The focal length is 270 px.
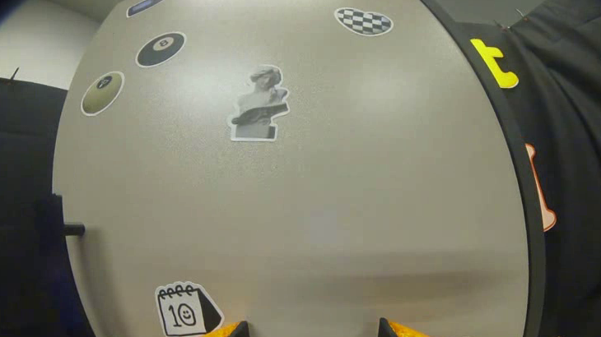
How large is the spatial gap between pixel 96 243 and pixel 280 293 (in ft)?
0.406

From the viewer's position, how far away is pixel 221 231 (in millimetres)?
132

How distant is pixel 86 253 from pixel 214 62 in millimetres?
170

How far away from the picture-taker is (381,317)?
118 mm

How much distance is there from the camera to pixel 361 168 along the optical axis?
0.478ft

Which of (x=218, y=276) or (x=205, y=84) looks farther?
(x=205, y=84)

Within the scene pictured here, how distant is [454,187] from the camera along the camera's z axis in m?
0.145

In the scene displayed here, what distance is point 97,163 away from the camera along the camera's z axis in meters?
0.142

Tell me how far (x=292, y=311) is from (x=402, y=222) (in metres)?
0.083

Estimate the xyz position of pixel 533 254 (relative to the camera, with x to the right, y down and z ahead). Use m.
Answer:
(0.171, 0.060, 0.127)

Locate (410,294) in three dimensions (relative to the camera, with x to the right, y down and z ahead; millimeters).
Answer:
(63, 79, 124)

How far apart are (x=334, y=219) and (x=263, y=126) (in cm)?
7.2

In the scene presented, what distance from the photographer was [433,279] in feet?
0.415

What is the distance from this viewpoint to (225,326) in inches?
4.53

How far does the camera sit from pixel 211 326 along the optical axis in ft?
0.376

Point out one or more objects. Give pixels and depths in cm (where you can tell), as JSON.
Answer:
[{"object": "stickered door", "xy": [311, 186], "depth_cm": 14.1}, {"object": "handle", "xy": [55, 276]}]
